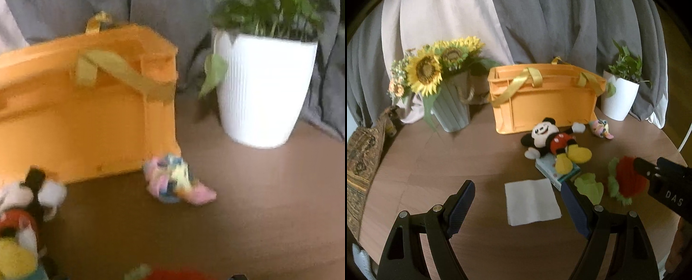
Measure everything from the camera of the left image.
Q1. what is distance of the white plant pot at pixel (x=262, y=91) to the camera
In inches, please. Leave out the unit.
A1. 13.3

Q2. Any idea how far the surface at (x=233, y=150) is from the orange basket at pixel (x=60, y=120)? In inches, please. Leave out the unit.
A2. 8.8

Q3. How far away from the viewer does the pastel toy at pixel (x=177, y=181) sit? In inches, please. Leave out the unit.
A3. 11.2

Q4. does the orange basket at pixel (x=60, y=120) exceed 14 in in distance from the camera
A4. No.

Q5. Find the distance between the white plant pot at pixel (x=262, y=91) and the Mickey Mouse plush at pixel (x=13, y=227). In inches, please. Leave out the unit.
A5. 11.8

